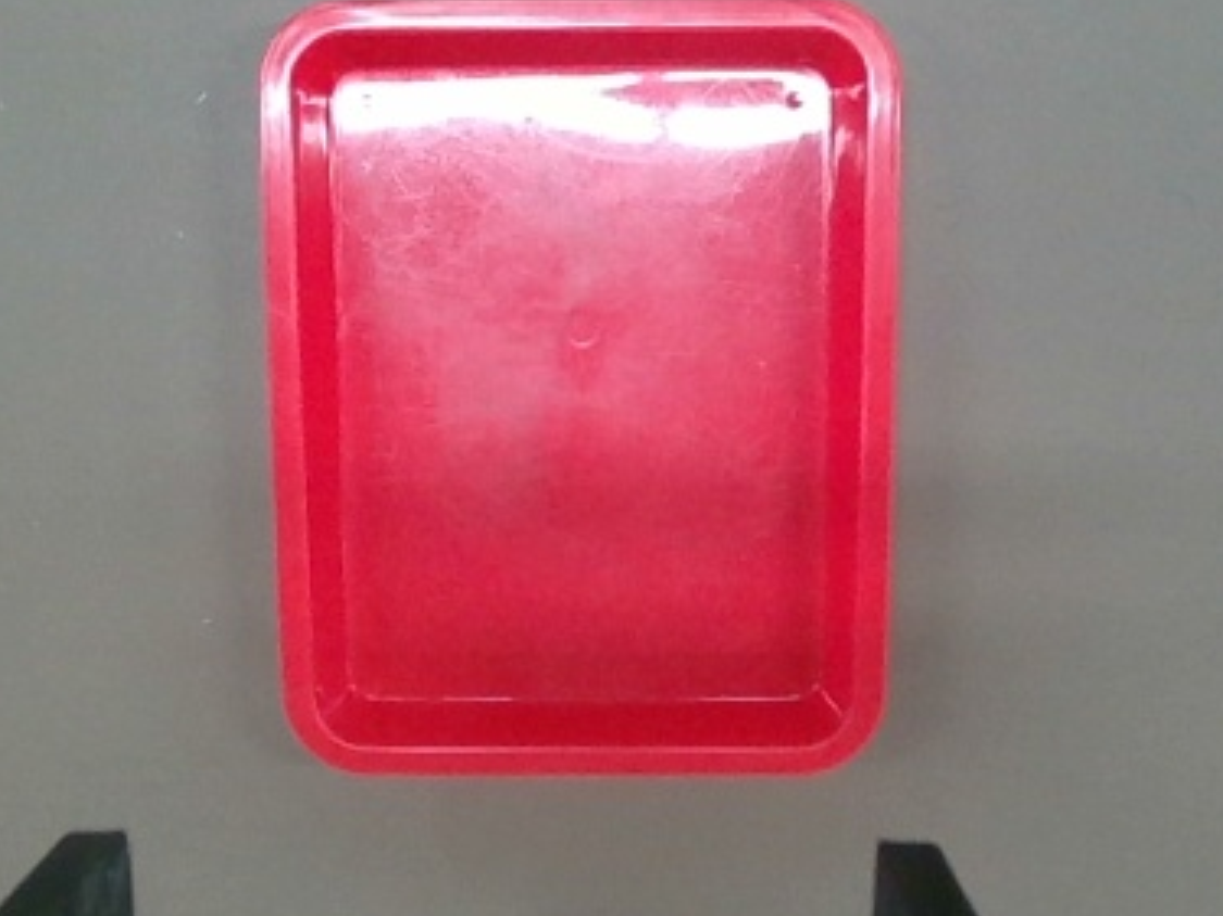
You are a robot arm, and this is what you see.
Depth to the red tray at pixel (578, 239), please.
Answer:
55.5cm, roughly.
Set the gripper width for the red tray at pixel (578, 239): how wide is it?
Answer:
It's about 26.3cm across.
